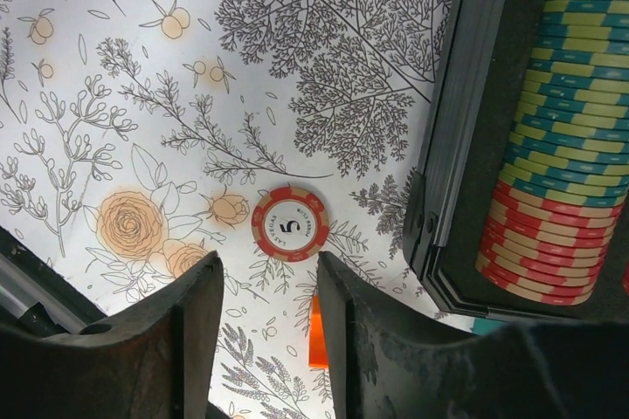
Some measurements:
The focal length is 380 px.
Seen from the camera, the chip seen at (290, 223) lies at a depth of 197 millimeters.
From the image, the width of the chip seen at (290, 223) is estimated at 40 millimeters.
